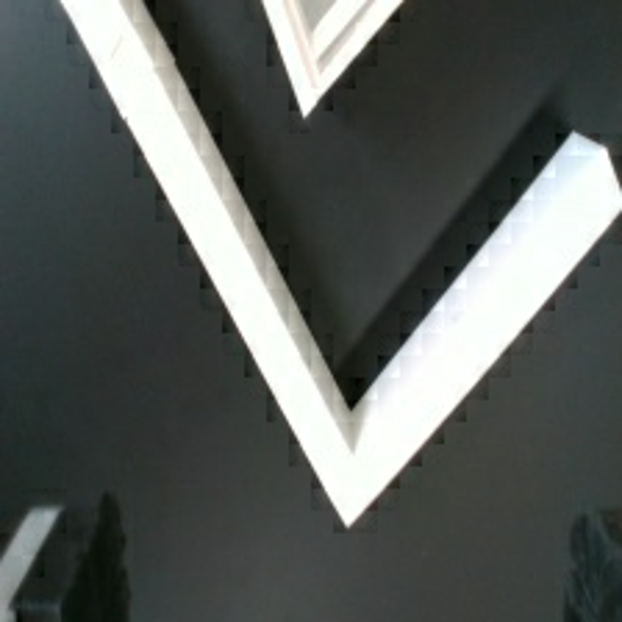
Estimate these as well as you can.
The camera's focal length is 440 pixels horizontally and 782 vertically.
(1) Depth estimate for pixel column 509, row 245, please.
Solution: about 230 mm
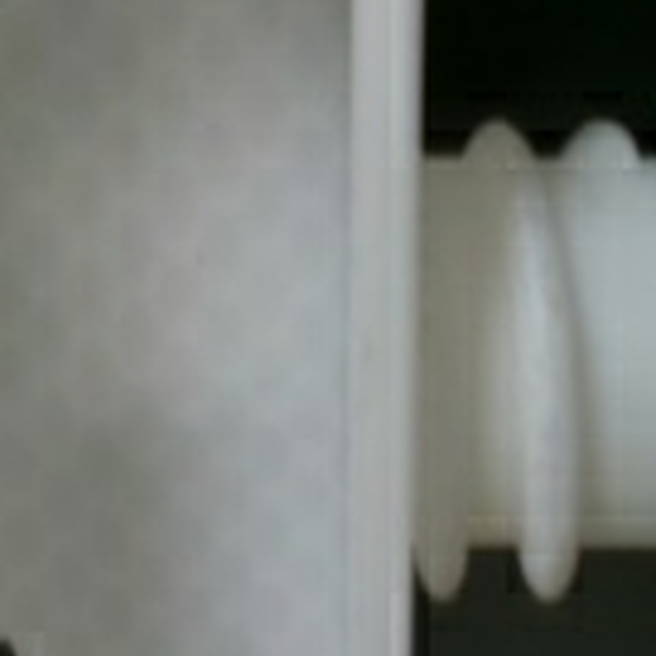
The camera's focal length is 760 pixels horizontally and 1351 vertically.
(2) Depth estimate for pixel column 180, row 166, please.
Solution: about 97 mm
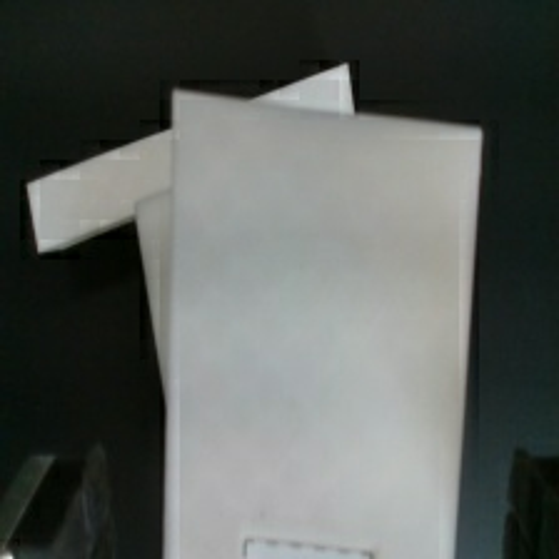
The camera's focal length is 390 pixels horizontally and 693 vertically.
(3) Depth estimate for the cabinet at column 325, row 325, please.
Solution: about 72 mm
